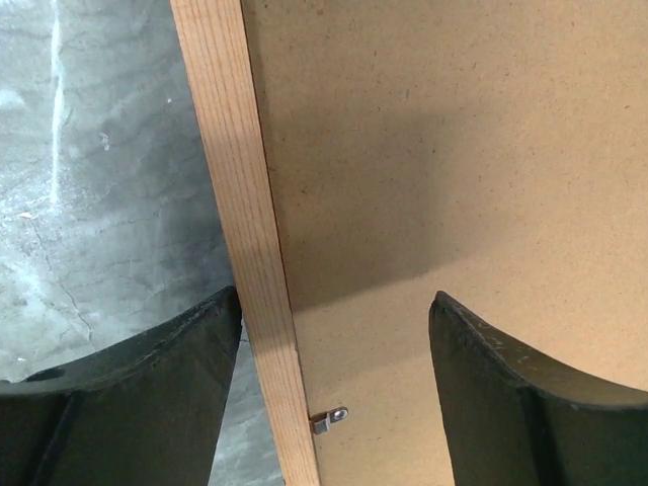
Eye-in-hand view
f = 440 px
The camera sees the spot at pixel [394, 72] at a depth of 129 mm.
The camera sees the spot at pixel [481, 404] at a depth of 87 mm.
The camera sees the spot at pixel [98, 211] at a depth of 127 mm.
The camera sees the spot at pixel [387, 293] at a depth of 169 mm.
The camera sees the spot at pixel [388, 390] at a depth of 196 mm.
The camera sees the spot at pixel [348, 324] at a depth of 170 mm.
